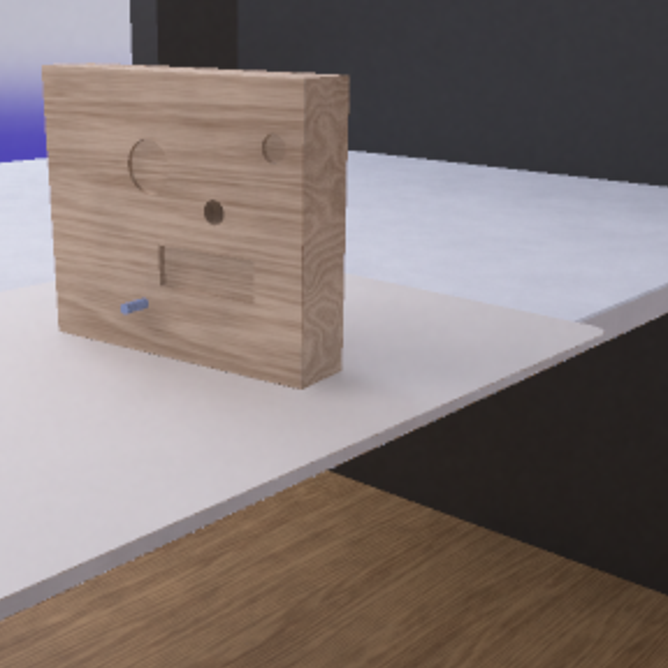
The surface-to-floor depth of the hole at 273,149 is 4 mm.
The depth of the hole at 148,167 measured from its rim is 3 mm.
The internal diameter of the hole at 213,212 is 16 mm.
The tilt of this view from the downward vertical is 73°.
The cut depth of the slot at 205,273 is 5 mm.
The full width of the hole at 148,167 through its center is 34 mm.
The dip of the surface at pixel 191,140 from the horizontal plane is 90°.
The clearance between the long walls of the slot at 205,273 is 27 mm.
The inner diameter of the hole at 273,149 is 17 mm.
